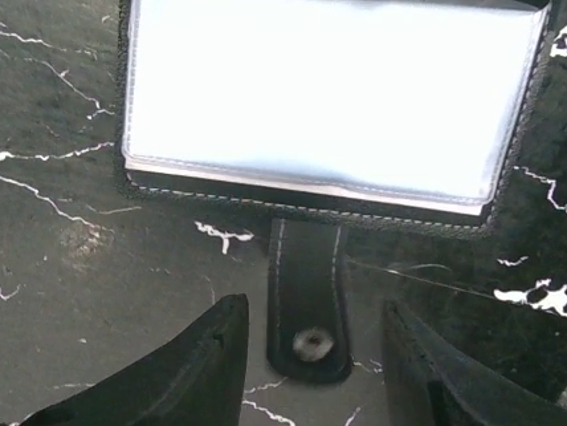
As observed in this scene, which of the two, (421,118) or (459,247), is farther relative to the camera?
(459,247)

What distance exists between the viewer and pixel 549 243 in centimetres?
17.1

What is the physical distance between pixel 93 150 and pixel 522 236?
125mm

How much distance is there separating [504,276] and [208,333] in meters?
0.104

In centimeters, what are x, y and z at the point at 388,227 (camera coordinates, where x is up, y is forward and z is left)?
(-0.4, 16.1, -3.0)

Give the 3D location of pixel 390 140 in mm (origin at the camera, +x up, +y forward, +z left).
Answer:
(18, 142, -27)

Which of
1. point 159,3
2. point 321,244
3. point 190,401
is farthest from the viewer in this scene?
point 321,244

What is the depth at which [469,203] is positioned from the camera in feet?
0.489

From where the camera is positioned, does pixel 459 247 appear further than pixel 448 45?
Yes

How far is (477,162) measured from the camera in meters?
0.144

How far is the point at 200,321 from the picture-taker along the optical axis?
0.122 meters

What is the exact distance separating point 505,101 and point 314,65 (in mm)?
48

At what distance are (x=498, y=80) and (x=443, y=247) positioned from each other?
0.174 feet

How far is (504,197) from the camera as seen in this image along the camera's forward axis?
0.164 m

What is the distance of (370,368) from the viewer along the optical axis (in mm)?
185

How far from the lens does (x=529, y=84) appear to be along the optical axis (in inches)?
5.68

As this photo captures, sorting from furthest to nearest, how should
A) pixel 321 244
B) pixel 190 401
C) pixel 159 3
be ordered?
pixel 321 244 → pixel 159 3 → pixel 190 401

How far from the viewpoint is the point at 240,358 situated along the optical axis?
0.133 metres

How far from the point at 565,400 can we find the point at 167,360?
166 mm

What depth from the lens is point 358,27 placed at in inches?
5.17

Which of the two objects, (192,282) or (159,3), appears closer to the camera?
(159,3)

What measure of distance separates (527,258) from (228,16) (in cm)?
11.3

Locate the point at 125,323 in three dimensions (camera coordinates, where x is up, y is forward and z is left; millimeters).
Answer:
(-33, 171, 47)
